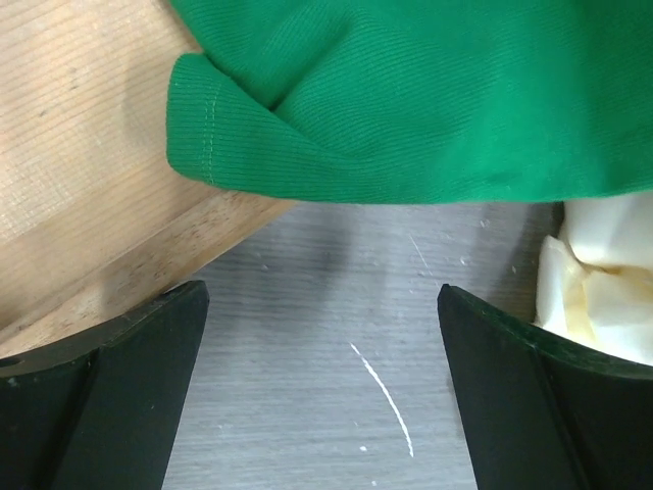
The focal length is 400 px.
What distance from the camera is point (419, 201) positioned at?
5.31 inches

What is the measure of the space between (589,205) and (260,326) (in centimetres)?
17.1

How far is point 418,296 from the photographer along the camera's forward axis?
20.8 centimetres

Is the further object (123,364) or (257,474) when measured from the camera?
(257,474)

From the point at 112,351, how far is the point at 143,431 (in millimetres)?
28

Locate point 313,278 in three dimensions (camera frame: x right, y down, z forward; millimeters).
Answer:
(-6, 15, 191)

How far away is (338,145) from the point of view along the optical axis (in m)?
0.124

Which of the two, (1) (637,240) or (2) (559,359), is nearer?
(2) (559,359)

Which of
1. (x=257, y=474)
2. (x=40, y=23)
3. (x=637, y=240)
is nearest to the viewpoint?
(x=40, y=23)

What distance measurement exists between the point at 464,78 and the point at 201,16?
0.090m

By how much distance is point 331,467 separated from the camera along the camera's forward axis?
20.8cm

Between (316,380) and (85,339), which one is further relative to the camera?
(316,380)

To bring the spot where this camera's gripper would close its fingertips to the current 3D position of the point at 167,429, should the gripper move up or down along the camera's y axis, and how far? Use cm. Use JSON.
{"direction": "down", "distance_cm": 3.6}

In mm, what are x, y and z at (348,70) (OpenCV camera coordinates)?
(7, -55, 125)

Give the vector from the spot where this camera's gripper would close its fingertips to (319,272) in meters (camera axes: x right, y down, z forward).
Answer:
(-0.001, -0.005, 0.042)

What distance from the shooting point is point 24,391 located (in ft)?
0.197

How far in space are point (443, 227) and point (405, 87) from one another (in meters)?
0.095

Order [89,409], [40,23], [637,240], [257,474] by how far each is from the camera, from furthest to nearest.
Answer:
[257,474]
[637,240]
[40,23]
[89,409]

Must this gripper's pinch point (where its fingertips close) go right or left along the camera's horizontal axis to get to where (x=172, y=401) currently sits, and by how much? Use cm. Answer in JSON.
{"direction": "left", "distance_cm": 4.4}

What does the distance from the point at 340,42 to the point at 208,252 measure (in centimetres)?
8.9

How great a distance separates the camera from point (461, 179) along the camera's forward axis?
0.453ft

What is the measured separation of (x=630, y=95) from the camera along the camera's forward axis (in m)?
0.126

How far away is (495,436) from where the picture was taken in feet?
0.331

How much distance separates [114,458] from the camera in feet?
0.283

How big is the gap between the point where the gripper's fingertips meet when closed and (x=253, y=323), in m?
0.052

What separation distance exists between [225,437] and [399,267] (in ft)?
0.385

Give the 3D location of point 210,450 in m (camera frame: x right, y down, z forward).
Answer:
(-0.055, 0.097, 0.188)
